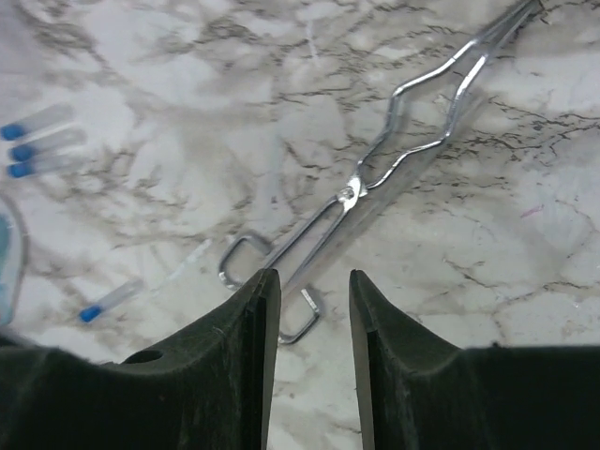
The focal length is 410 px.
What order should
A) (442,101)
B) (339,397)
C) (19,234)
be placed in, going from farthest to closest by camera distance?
(19,234)
(339,397)
(442,101)

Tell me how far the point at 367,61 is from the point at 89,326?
34.3 centimetres

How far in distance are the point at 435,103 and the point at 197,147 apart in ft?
0.511

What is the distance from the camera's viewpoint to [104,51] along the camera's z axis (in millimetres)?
294

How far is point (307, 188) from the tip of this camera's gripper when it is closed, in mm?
102

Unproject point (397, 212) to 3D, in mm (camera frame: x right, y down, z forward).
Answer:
(54, -7, 219)

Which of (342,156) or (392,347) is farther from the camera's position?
(342,156)

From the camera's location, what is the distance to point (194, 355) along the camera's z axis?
7.4cm

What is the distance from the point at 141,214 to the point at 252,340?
0.247 metres

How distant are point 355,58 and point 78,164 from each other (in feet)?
0.807

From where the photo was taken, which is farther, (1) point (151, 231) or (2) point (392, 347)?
(1) point (151, 231)

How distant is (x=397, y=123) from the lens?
208 millimetres

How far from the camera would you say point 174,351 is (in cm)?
7.8

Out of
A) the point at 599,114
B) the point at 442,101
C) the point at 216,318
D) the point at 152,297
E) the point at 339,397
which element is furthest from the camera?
the point at 152,297

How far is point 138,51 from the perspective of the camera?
0.917 ft

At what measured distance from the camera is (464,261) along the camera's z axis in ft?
0.682

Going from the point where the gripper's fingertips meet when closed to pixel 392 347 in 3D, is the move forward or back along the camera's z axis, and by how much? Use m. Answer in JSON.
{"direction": "back", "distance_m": 0.074}

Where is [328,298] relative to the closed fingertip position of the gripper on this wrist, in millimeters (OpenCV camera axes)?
(13, 26, 105)

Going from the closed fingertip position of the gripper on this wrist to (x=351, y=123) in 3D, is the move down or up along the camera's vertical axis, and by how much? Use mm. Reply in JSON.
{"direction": "up", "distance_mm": 75}

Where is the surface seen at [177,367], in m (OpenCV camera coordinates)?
(-0.019, 0.022, 0.063)

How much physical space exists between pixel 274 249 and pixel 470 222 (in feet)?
0.401

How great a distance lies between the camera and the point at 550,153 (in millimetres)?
177

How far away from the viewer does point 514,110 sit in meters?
0.180

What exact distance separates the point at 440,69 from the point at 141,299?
0.283 metres

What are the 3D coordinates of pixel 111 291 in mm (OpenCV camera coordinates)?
(-161, 57, 358)

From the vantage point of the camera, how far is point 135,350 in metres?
0.364

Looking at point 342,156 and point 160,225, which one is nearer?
point 342,156
